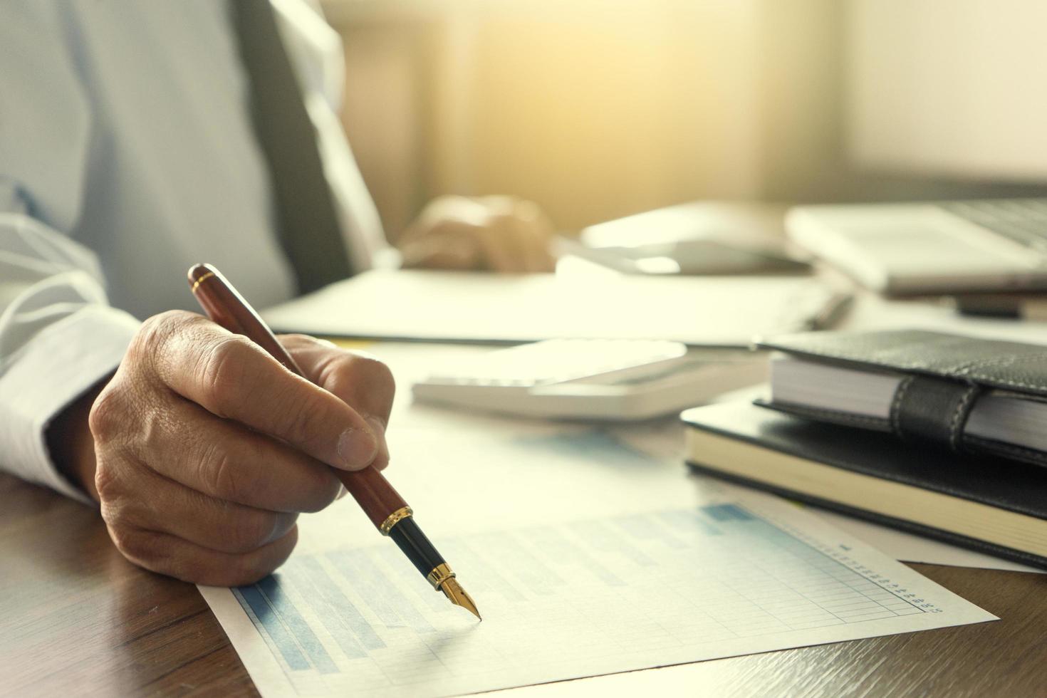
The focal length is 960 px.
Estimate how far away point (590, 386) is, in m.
0.638
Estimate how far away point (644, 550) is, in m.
0.385
